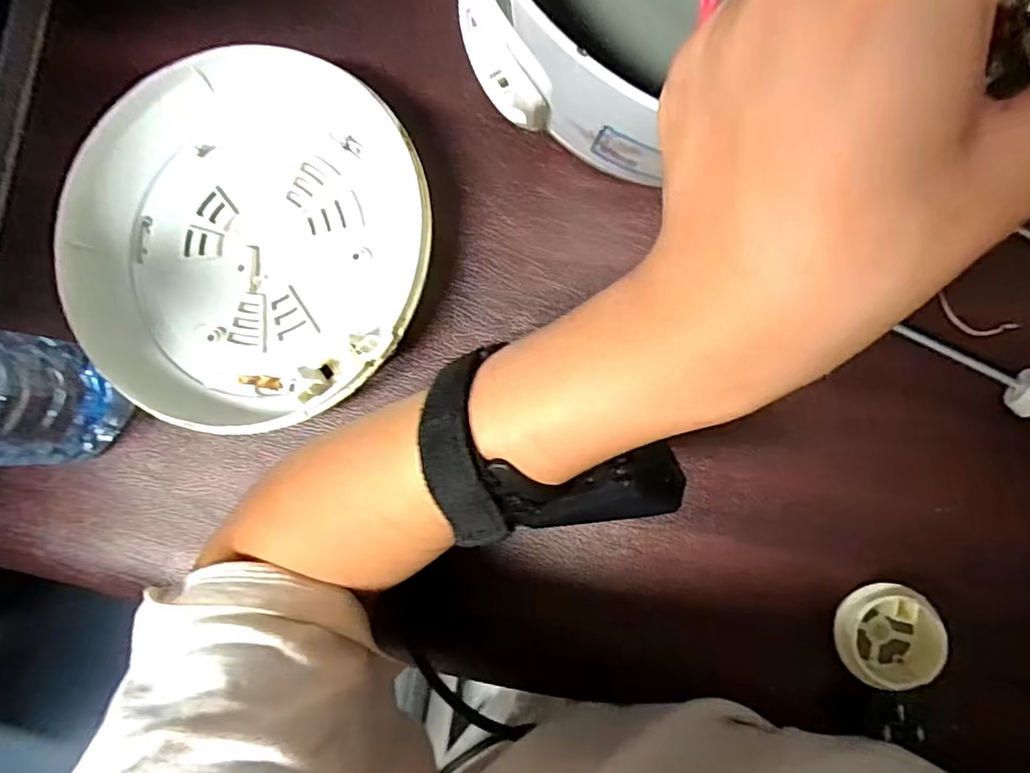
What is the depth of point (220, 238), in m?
0.33
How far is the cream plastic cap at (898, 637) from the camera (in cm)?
29.7
